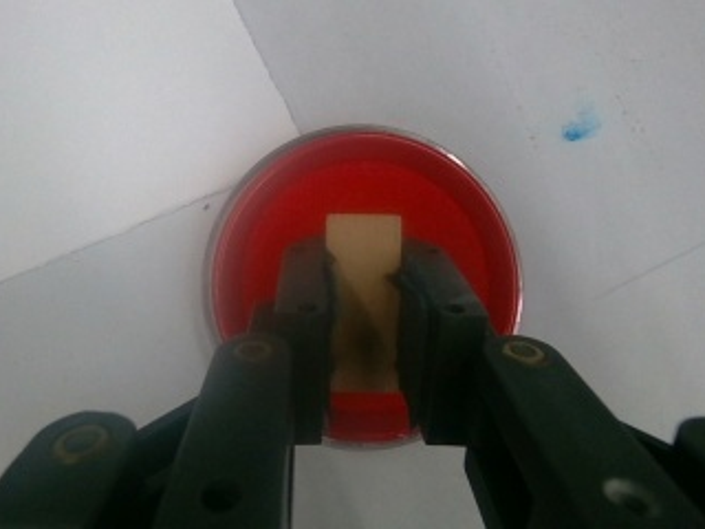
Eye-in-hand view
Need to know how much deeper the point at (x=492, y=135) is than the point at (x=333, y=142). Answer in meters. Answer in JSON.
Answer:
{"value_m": 0.021}
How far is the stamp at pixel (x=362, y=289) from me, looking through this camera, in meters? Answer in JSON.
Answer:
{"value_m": 0.098}
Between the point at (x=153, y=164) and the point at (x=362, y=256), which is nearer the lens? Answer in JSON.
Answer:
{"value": "point at (x=362, y=256)"}
